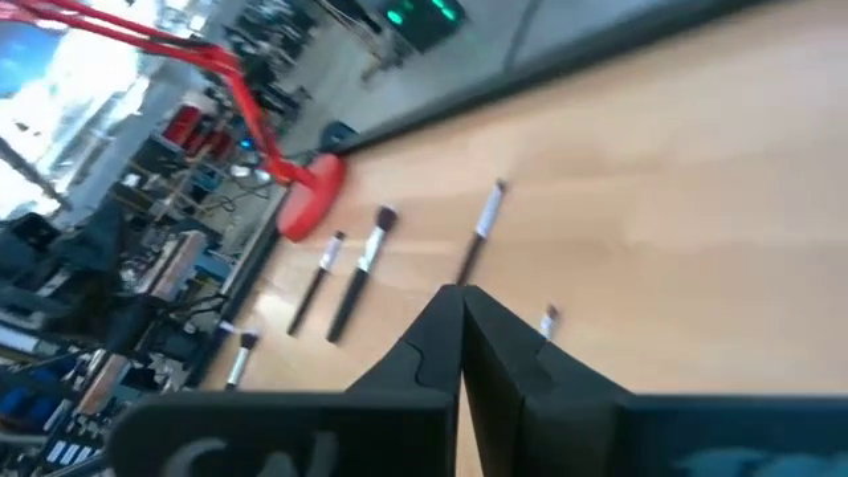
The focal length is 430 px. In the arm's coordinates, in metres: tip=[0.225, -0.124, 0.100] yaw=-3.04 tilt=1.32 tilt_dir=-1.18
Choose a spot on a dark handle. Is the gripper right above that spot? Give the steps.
Dark handle: pixel (361, 277)
Spot straight below the gripper: (690, 454)
Offset right in the picture ≈ -0.224 m
Offset up in the picture ≈ 0.231 m
Picture right, in the arm's axes = (cos(yaw), sin(yaw)) = (cos(-3.04), sin(-3.04)) = (-0.995, -0.101)
Picture up, in the arm's axes = (-sin(yaw), cos(yaw)) = (0.101, -0.995)
Move = offset right × picture right + offset up × picture up = -0.224 × (-0.995, -0.101) + 0.231 × (0.101, -0.995) = (0.246, -0.207) m
New position = tip + move = (0.225, -0.124) + (0.246, -0.207) = (0.471, -0.331) m
Length of the move = √(0.246² + (-0.207)²) = 0.322 m
Lined up (within 0.02 m)? 0.322 ≥ 0.02, so no
